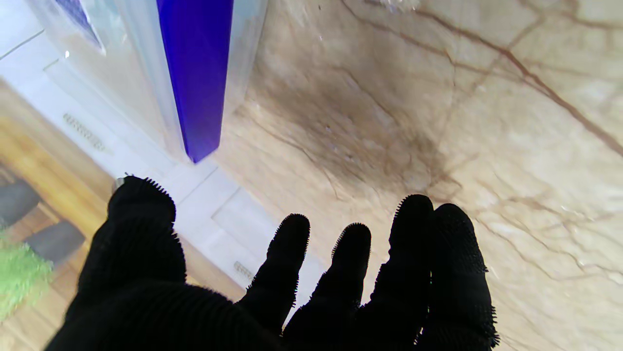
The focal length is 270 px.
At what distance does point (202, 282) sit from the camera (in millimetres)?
403

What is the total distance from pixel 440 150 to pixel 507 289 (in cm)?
12.4

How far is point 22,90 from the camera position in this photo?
39.7 centimetres

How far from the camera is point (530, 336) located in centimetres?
20.7

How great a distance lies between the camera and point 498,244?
16.1cm

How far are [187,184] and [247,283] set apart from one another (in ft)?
0.62

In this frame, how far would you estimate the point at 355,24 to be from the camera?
12.2 cm

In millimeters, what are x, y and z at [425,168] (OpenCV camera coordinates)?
(71, -9, 156)

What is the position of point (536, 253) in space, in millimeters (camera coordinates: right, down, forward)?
(130, 39, 147)

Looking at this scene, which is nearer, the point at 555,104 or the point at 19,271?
the point at 555,104

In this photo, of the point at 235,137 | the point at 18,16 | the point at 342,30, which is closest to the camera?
the point at 342,30

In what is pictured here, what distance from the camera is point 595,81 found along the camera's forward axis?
0.275 ft

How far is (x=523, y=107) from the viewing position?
0.334 ft

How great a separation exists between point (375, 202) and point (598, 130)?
0.442 feet

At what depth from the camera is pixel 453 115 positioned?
12.3 cm

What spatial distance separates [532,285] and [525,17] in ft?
0.53

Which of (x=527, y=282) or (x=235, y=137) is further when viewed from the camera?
(x=235, y=137)

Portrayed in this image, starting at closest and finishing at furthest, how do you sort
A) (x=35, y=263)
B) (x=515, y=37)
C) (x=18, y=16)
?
(x=515, y=37) < (x=35, y=263) < (x=18, y=16)

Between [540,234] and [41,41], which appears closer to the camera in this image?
[540,234]

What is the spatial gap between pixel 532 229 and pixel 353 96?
0.12 m

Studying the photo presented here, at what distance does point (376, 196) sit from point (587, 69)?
0.14m

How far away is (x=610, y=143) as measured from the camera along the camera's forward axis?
9.2cm

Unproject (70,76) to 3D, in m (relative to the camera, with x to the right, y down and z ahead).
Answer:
(-0.374, -0.172, 0.419)
